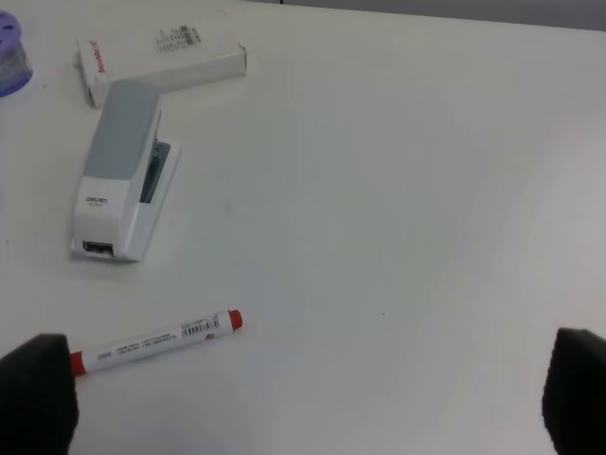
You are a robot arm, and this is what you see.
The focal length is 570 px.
- Pick the nearer of pixel column 147, row 419 and pixel column 133, row 222.
- pixel column 147, row 419
- what is distance of the stapler at column 126, row 171 to the camera
A rough figure will do. Write numbers in words.
- forty-two centimetres
- Work out how far pixel column 356, row 372 is from the camera's viewpoint. A rough figure will do. Write numbers in words.
- forty centimetres
- How far does the camera sit from pixel column 236, row 131? A rough figure will do. Write numbers in words.
- fifty-four centimetres
- Tell me how far into the scene pixel column 434, row 20 sits, measured from the camera. A rough figure will do. Write numbers in words.
- sixty-five centimetres
- How far away does pixel column 429, row 216 sit from the point where this was shot? A rough figure will do. Write numbers in words.
- forty-eight centimetres
- Distance from pixel column 133, row 222 to pixel column 236, row 131? A rough figure will do. Write numbers in words.
- sixteen centimetres
- Compute the norm of the vector from the stapler at column 126, row 171 to pixel column 356, row 372. A rough figure will do. Write numbers in words.
- twenty-two centimetres
